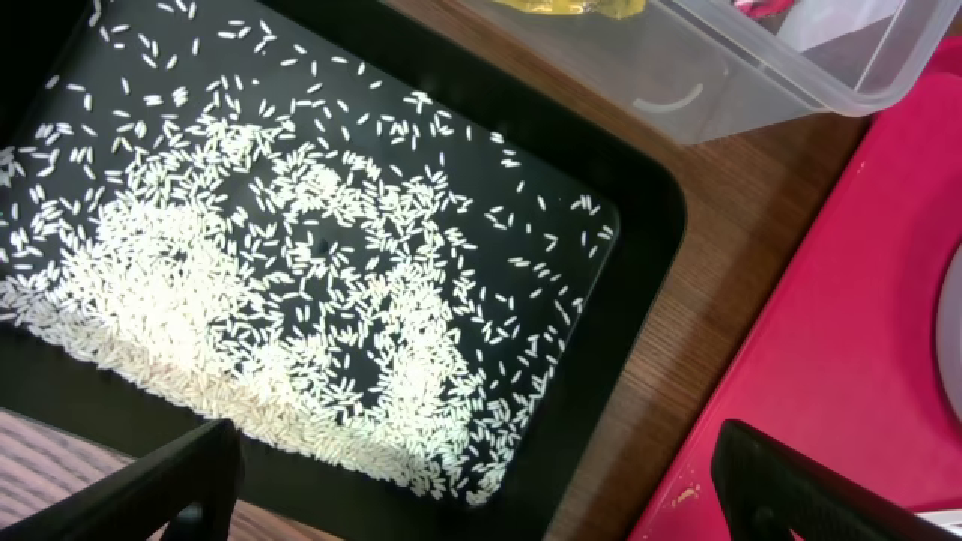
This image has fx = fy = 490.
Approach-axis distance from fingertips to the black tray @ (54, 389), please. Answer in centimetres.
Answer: 7.0
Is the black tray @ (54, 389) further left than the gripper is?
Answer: Yes.
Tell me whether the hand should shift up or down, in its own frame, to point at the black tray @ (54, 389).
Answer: down
